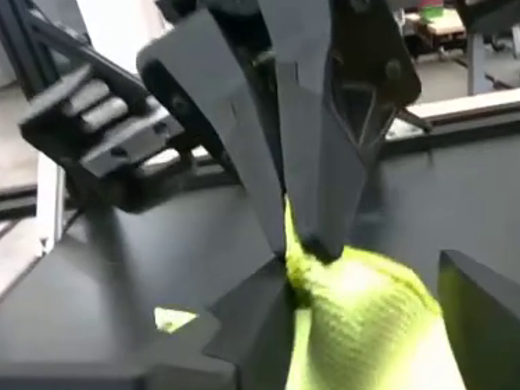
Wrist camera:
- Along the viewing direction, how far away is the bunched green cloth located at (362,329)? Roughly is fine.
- 4 in
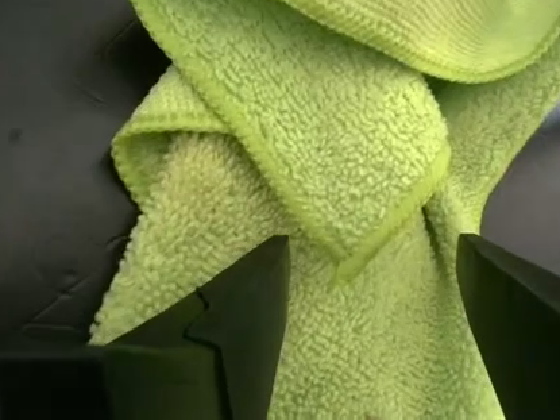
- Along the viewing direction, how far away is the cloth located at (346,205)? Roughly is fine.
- 4 in
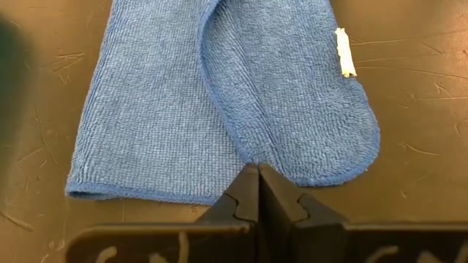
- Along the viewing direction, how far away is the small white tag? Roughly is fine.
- 6 in
